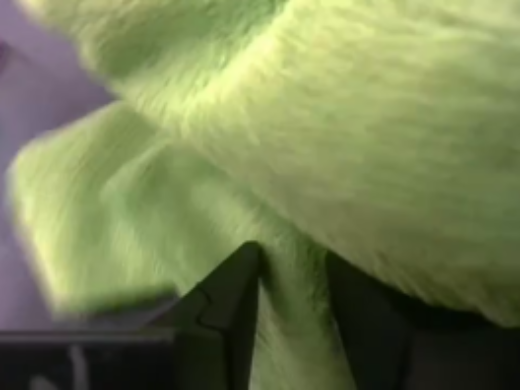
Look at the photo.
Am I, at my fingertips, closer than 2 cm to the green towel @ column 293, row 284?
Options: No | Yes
Yes
